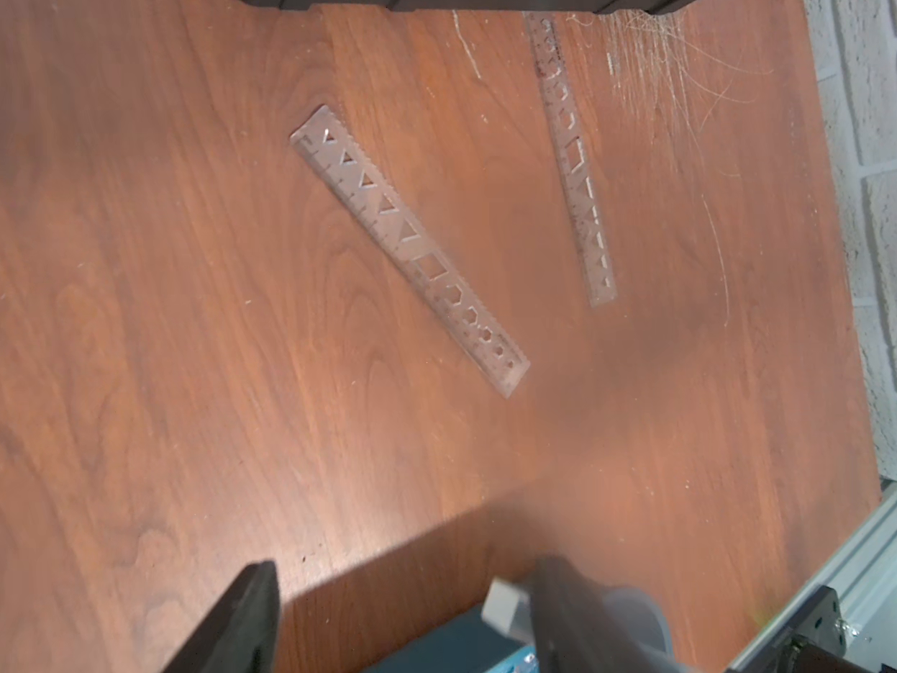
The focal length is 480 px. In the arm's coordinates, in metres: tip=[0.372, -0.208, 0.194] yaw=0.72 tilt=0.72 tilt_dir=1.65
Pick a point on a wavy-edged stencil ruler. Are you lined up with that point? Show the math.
Wavy-edged stencil ruler: at (321, 139)
Spot straight below the gripper: (254, 427)
Offset right in the image ≈ 0.033 m
Offset up in the image ≈ 0.150 m
Image right, in the arm's axes = (cos(yaw), sin(yaw)) = (cos(0.72), sin(0.72)) = (0.752, 0.659)
Image up, in the arm's axes = (-sin(yaw), cos(yaw)) = (-0.659, 0.752)
Move = offset right × image right + offset up × image up = 0.033 × (0.752, 0.659) + 0.150 × (-0.659, 0.752) = (-0.074, 0.135) m
New position = tip + move = (0.372, -0.208) + (-0.074, 0.135) = (0.298, -0.073) m
Length of the move = √((-0.074)² + 0.135²) = 0.154 m
Lined up (within 0.02 m)? 0.154 ≥ 0.02, so no
